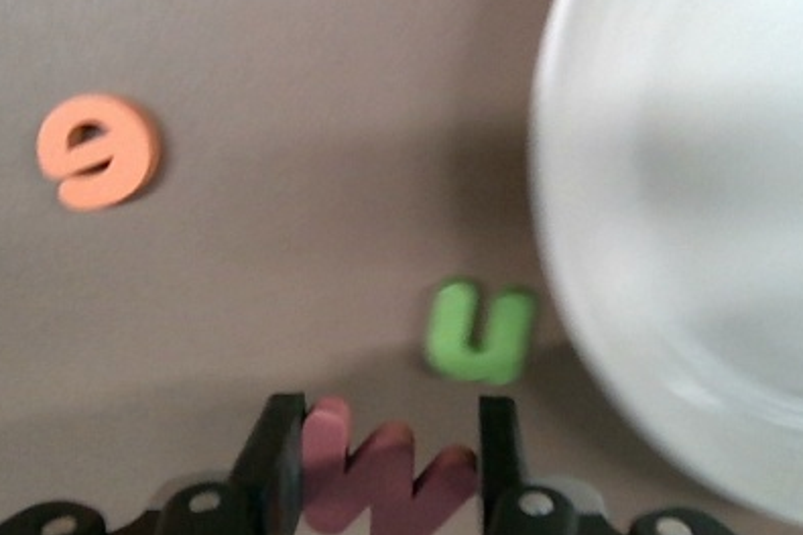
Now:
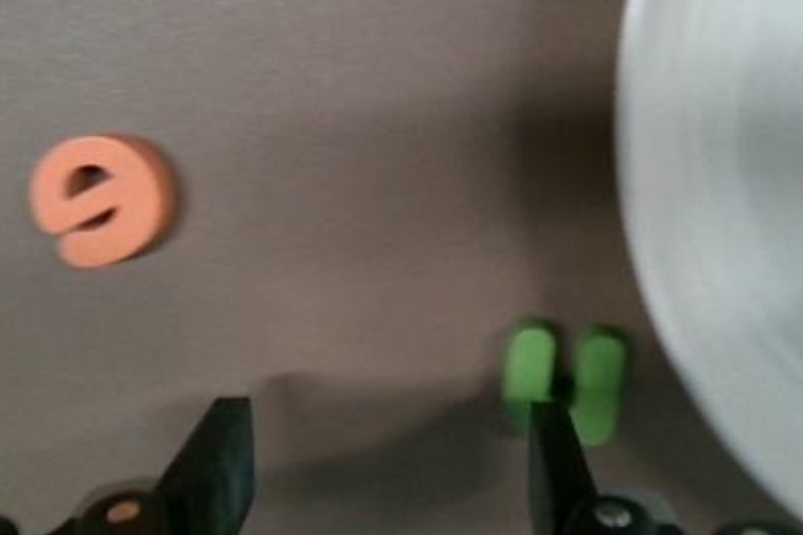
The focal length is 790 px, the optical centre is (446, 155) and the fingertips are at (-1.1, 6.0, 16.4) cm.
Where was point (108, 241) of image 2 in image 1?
[102, 188]
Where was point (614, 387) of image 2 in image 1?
[522, 337]
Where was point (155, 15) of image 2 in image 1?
out of view
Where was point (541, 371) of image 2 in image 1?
[461, 322]
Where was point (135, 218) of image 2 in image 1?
[126, 170]
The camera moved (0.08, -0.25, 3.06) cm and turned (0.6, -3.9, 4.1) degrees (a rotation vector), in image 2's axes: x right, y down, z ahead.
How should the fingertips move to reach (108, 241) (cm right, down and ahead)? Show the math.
In image 1: (102, 188)
Lens distortion: small
With the camera's turn undone = (102, 188) rotated by (-0.6, 3.9, -4.1) degrees = (167, 217)
Disparity in x = 167 - 108 = 59 px
Pixels from centre = 167 - 446 = -279 px
Depth = (focal length * move right - pixels from centre * move ahead) / disparity = (790 * 0.08 - (-279) * 3.06) / 59 = (63.2 - (-853.74)) / 59 = 916.94 / 59 = 15.5 cm
Right of the camera = (x - centre x) * depth / focal length = (108 - 446) * 15.5 / 790 = -6.6 cm
Down from the camera = (y - centre y) * depth / focal length = (241 - 155) * 15.5 / 790 = 1.7 cm
Offset = (right, down, depth) - fingertips = (-6.6, 1.7, 15.5) - (-1.1, 6.0, 16.4) = (-5.5, -4.3, -0.9) cm
Is that point where the fingertips would close? no
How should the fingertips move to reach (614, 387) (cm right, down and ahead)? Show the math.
In image 1: (522, 337)
Lens distortion: small
With the camera's turn undone = (522, 337) rotated by (-0.6, 3.9, -4.1) degrees = (590, 340)
Disparity in y = 340 - 387 = -47 px
Pixels from centre = 340 - 155 = 185 px
Depth = (focal length * move down - pixels from centre * move ahead) / disparity = (790 * (-0.25) - 185 * 3.06) / (-47) = (-197.5 - 566.1) / (-47) = -763.6 / (-47) = 16.2 cm
Right of the camera = (x - centre x) * depth / focal length = (614 - 446) * 16.2 / 790 = 3.4 cm
Down from the camera = (y - centre y) * depth / focal length = (387 - 155) * 16.2 / 790 = 4.8 cm
Offset = (right, down, depth) - fingertips = (3.4, 4.8, 16.2) - (-1.1, 6.0, 16.4) = (4.5, -1.2, -0.2) cm
Is that point where the fingertips would close? maybe
